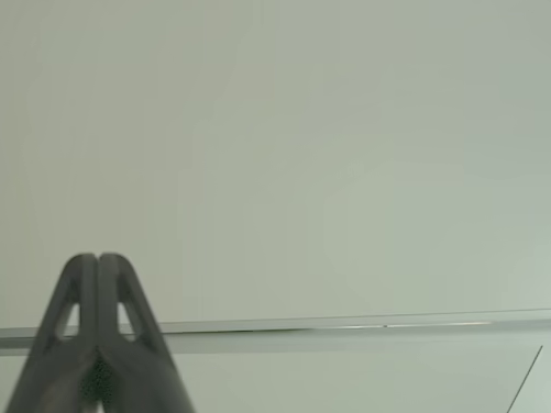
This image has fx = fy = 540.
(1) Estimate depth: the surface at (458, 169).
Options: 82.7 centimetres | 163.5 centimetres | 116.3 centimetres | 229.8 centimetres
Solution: 82.7 centimetres
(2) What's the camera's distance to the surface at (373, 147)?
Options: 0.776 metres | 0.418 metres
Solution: 0.776 metres
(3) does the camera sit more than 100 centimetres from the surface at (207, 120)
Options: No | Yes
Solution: No
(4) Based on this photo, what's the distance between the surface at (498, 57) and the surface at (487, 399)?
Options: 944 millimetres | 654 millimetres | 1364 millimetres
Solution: 654 millimetres
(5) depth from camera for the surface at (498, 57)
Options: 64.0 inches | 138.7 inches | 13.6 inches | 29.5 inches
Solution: 29.5 inches
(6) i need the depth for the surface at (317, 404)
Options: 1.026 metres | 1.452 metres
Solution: 1.026 metres
